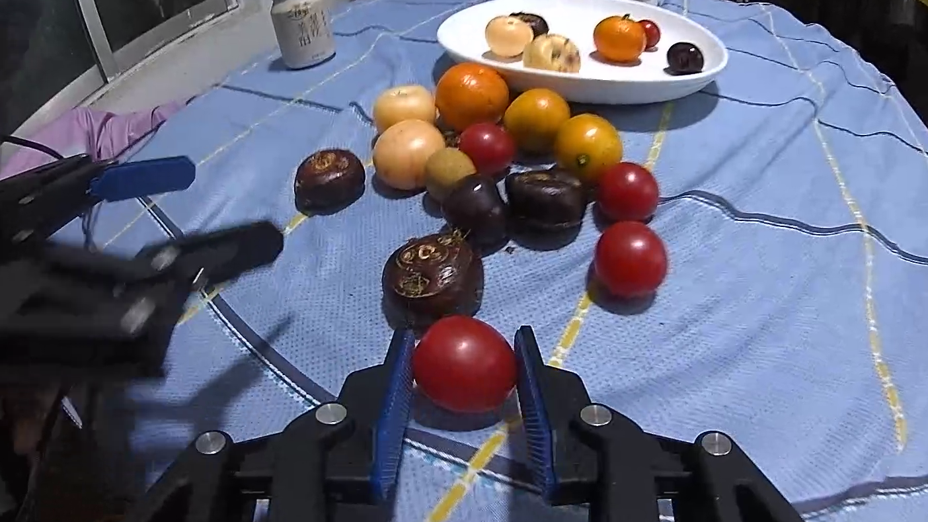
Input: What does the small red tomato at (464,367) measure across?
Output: 3 cm
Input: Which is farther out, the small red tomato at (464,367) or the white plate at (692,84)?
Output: the white plate
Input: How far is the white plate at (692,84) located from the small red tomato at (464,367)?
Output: 24 cm
